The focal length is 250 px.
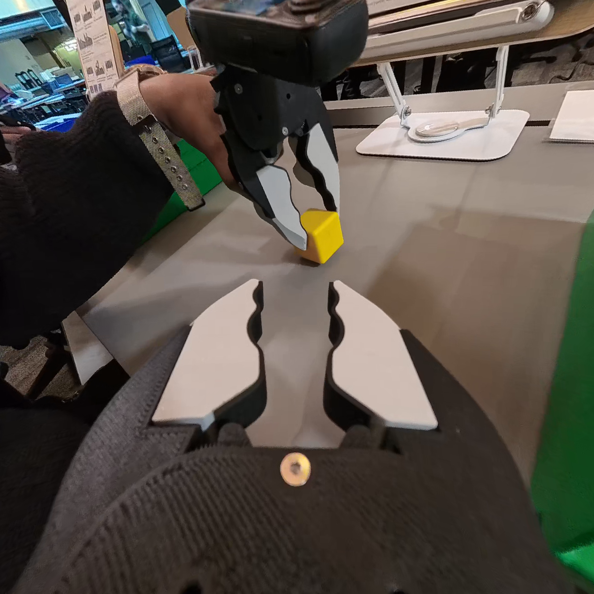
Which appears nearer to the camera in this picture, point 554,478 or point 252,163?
point 554,478

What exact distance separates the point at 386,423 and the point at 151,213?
0.294 meters

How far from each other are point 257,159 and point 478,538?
224 millimetres

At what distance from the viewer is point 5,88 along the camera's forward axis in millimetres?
3940

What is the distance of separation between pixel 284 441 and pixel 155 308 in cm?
22.3

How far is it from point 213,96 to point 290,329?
0.674 ft

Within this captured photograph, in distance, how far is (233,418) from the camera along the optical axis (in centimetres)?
6.8

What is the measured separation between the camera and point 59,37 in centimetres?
455.1

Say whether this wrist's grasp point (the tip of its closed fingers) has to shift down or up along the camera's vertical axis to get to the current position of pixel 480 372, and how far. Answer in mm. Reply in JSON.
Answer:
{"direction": "down", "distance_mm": 61}

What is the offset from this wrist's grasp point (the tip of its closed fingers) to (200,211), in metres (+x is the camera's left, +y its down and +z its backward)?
(0.170, -0.144, -0.294)

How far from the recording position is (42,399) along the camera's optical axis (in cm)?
25.6

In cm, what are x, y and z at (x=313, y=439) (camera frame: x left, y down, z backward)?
(-1.2, 10.0, -17.5)

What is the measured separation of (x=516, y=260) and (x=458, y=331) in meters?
0.099

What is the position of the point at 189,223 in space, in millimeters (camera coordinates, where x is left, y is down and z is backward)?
(182, -124, -421)

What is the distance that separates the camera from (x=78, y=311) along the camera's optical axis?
0.335 metres

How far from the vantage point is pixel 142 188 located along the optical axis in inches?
9.63

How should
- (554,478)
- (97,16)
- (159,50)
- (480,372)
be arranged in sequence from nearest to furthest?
(554,478), (480,372), (97,16), (159,50)

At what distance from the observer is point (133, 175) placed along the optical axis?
0.767 feet

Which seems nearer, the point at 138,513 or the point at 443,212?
the point at 138,513

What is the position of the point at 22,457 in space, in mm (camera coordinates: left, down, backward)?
(189, 111, -172)

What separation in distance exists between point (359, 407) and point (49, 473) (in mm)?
232

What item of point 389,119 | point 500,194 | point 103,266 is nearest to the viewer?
point 103,266

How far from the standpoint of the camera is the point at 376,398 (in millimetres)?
69

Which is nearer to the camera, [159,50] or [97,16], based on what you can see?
[97,16]

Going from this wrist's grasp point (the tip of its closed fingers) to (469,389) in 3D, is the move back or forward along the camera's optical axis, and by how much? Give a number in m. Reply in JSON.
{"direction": "forward", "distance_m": 0.027}

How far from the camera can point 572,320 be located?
0.572 feet

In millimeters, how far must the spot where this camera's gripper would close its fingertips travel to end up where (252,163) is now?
115
